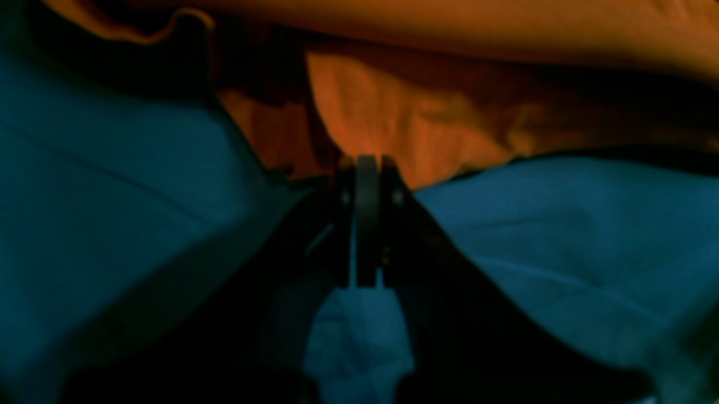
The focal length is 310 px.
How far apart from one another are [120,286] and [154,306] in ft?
0.066

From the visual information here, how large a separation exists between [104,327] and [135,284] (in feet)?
0.107

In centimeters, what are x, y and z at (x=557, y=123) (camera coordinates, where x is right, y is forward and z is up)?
(9.2, 14.6, 4.0)

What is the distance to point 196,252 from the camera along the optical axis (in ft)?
0.517

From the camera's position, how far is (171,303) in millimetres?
163

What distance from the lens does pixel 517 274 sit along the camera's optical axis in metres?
0.168

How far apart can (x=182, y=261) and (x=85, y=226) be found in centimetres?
5.1

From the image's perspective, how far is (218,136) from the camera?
5.75 inches

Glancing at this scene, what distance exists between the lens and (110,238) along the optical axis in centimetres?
15.5

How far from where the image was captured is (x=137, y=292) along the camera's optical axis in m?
0.161

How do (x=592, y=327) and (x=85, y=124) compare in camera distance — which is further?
(x=592, y=327)

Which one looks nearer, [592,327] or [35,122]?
[35,122]

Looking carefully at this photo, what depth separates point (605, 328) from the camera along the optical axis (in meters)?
0.176

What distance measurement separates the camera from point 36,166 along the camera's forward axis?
14.6 cm

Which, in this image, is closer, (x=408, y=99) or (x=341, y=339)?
(x=408, y=99)

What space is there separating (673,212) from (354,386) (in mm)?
202

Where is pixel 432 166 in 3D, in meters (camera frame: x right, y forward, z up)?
(0.031, 0.140, 0.018)

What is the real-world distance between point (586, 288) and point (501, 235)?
60mm

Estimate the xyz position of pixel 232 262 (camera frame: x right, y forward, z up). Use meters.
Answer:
(-0.070, 0.159, -0.030)

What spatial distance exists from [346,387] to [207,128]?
0.527ft

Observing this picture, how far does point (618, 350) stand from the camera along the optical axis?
0.179 metres
